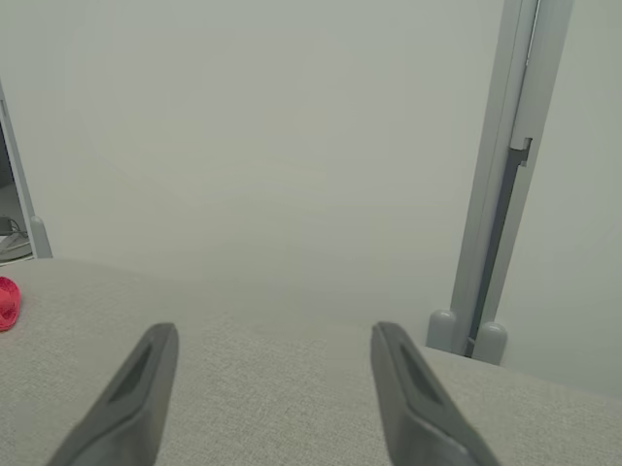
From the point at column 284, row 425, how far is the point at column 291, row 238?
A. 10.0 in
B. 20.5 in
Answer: B.
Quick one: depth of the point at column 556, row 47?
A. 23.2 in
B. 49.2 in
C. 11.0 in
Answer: A.
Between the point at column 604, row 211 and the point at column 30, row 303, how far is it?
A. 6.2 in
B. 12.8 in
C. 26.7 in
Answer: C.
